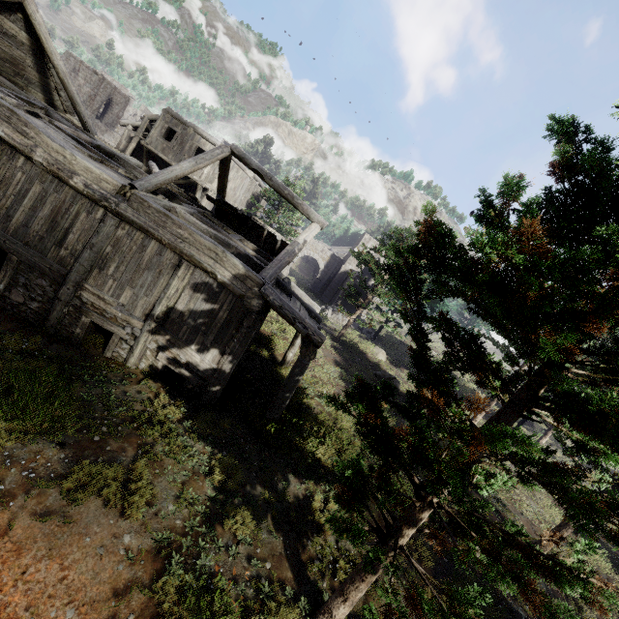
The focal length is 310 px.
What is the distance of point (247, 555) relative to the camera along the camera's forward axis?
240 inches

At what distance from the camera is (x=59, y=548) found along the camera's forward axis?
15.1 ft

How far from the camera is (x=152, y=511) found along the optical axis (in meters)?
5.73

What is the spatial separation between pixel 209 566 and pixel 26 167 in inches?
418

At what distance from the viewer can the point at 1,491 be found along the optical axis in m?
4.71

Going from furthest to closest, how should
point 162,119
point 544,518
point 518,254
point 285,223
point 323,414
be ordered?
point 285,223 > point 162,119 > point 544,518 > point 323,414 > point 518,254

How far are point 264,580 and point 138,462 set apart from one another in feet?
10.8

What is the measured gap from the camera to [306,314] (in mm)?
10523

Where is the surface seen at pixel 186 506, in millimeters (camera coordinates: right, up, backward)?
(-2450, -3910, -6148)

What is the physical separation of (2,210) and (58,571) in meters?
8.99

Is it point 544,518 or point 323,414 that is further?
point 544,518

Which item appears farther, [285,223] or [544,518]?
[285,223]

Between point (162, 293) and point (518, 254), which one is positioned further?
point (162, 293)

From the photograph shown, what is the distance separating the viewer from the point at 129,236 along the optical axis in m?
8.66

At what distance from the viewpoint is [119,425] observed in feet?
23.1

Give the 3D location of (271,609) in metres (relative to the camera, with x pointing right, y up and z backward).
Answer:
(-0.67, -5.28, -5.45)

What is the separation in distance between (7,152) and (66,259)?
122 inches

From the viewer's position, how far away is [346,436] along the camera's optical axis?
11570 millimetres

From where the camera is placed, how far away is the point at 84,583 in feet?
14.7

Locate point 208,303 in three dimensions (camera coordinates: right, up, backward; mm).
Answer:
(-2939, 183, -9000)

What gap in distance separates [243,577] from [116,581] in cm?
216

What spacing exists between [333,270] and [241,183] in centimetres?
1866

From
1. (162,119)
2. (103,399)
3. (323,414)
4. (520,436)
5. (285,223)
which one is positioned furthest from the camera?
(285,223)
